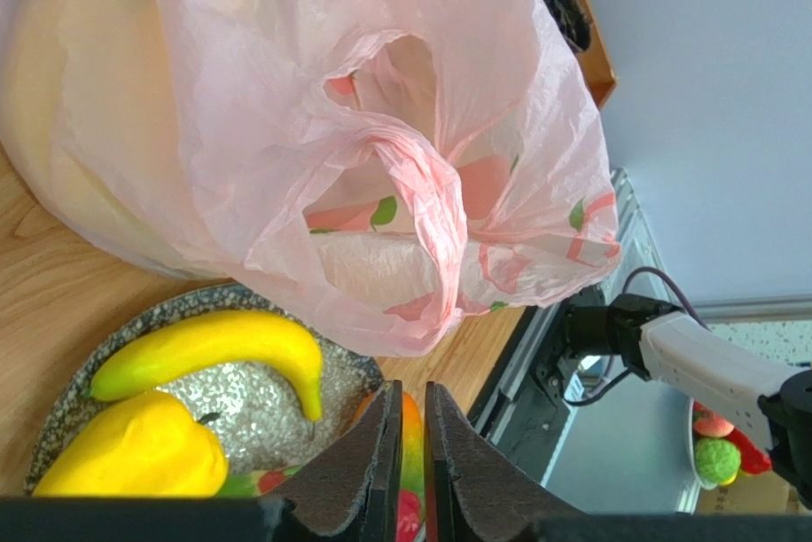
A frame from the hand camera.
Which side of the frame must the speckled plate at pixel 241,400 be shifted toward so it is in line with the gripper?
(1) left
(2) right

(2) right

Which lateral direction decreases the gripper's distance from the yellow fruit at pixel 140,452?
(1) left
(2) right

(1) left

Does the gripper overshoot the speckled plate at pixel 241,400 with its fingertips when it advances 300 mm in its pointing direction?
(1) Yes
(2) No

(1) Yes

